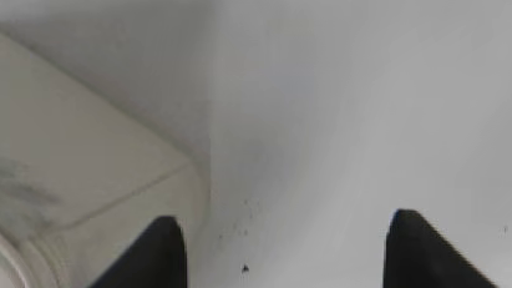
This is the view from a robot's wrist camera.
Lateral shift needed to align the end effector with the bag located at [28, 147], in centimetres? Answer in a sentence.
The off-center distance of the bag located at [28, 147] from the gripper centerline is 9 cm to the left.
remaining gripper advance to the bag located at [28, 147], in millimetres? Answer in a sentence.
Measured along the approach axis, the fingertips are short of the bag located at [28, 147] by 110 mm.
